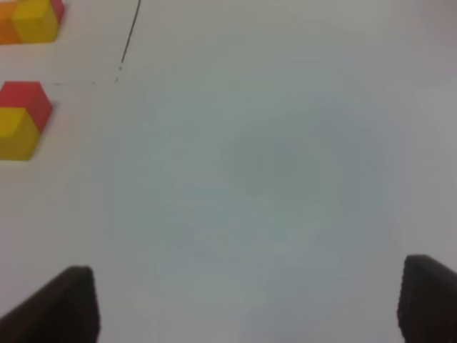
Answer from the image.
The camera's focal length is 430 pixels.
Which way to the red block seen at (25, 101) from the tool tip, left or right? left
How far ahead of the fingertips, along the approach axis, is the red block seen at (25, 101) (millimeters)? Digits only. 363
